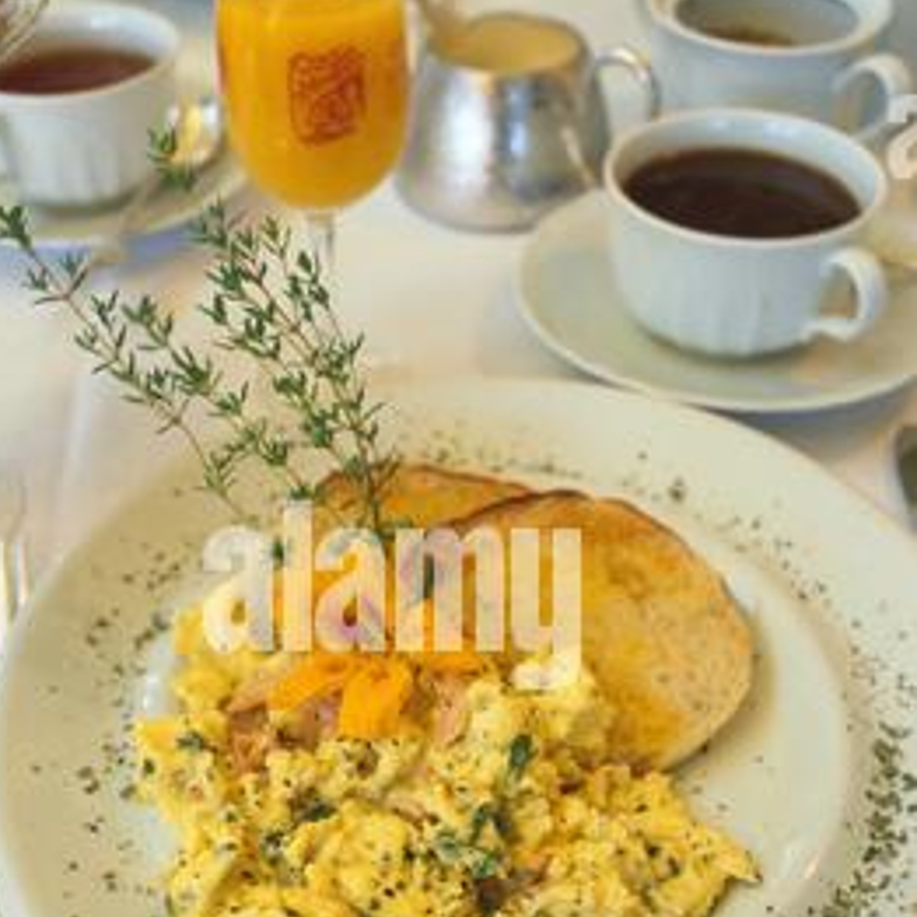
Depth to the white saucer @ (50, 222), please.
approximately 0.895 m

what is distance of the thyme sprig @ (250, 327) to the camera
approximately 0.644 m

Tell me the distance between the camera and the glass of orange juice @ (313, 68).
approximately 0.775 m

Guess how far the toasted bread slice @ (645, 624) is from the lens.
approximately 0.676 m

